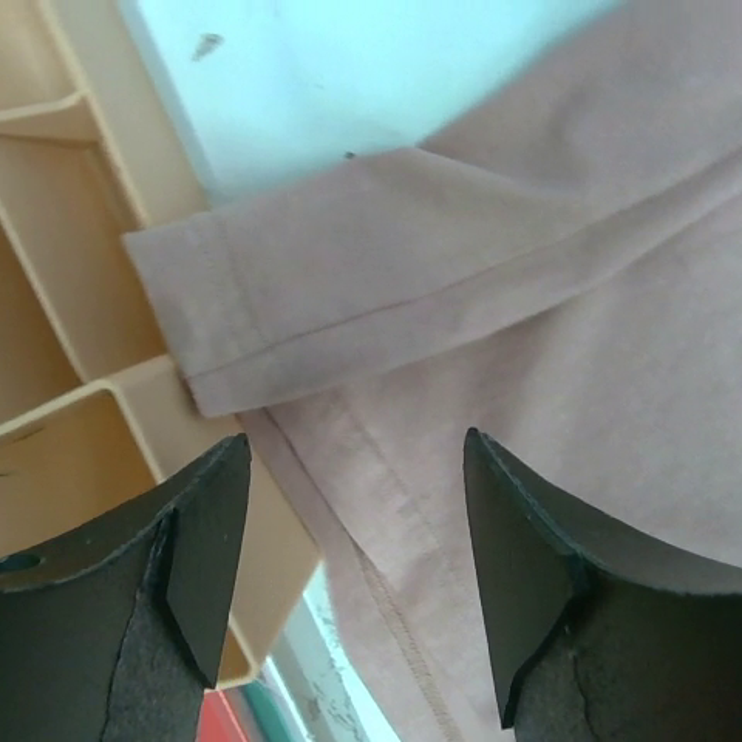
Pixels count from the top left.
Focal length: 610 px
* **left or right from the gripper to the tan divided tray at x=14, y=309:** Left
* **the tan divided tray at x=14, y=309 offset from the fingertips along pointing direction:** 5.9 cm
